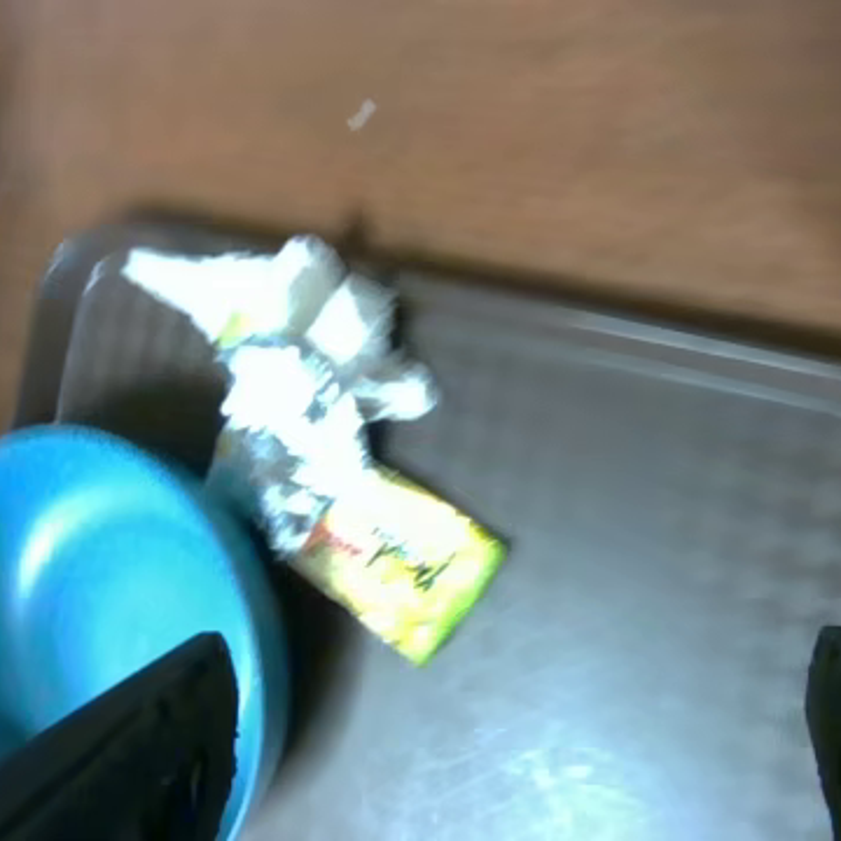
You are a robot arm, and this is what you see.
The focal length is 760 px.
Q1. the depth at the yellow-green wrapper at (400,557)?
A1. ~30.3 cm

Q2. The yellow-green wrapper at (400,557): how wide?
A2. ~6.8 cm

